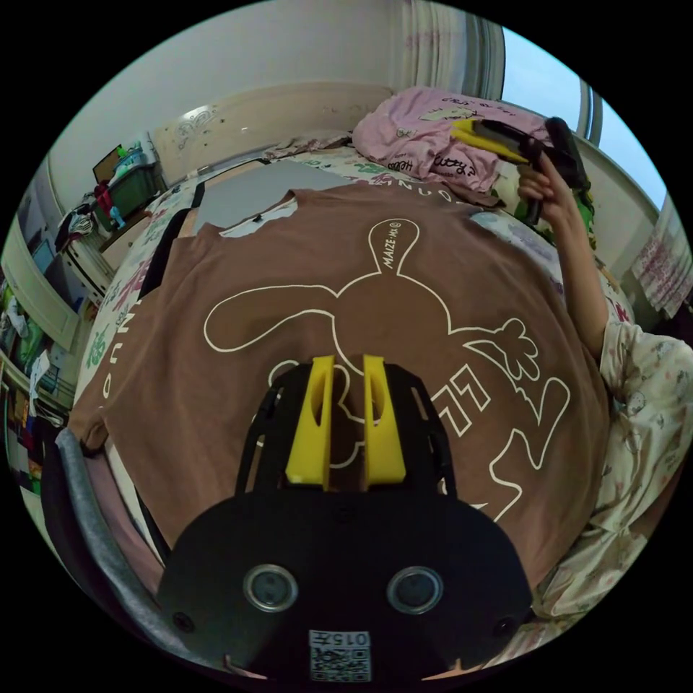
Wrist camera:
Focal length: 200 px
distance from pixel [185, 387] to pixel [470, 277] in cm? Answer in a sentence.
Answer: The distance is about 38 centimetres.
distance from pixel [230, 337] to pixel [244, 253] in cm? Answer in a sentence.
Answer: The distance is about 16 centimetres.
distance from pixel [493, 426] to pixel [337, 201] in cm? Answer in a sentence.
Answer: The distance is about 45 centimetres.
Which of these two is further from the camera: pixel [228, 267], pixel [337, 201]? Answer in a sentence.
Answer: Pixel [337, 201] lies farther out.
What's the depth of pixel [470, 277] in this frame in cm? Tell me briefly.
Answer: About 24 centimetres.
Of pixel [185, 387] and pixel [244, 253], which is a longer way from the camera? Answer in a sentence.
Answer: I think pixel [244, 253].
Checking: how far is pixel [493, 426] from my camera right now in cm? Answer in a sentence.
Answer: That's 16 centimetres.
the depth at pixel [230, 337] in cm? Tell me briefly.
Answer: Roughly 20 centimetres from the viewpoint.
